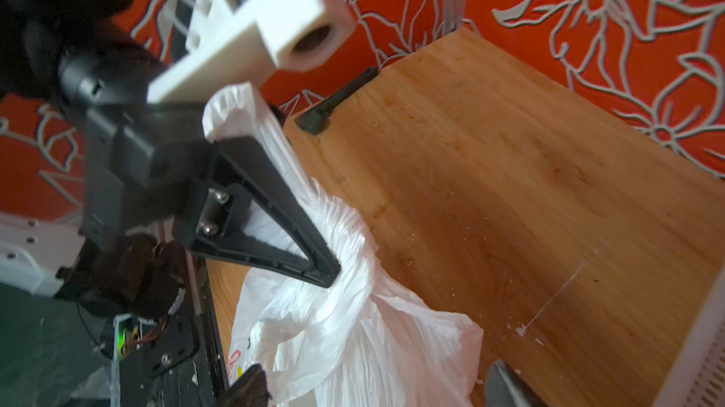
Input: Estimate the straight-line distance from the gripper tips to the knot seen at column 353, row 245.
Output: Approximately 6.0 cm.
